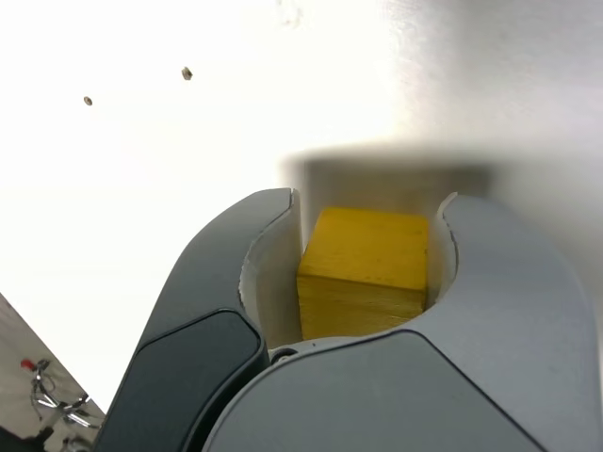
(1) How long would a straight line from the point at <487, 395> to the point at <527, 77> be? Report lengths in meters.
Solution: approx 0.11 m
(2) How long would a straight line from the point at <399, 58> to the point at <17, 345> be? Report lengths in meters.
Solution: approx 2.88 m
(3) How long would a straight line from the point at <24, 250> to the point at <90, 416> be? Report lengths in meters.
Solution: approx 2.69 m
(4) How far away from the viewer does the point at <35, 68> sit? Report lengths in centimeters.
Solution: Close to 17 cm.
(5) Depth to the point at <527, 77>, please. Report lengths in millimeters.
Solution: Around 117 mm.
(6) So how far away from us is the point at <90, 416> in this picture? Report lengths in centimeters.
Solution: It's roughly 236 cm from the lens.
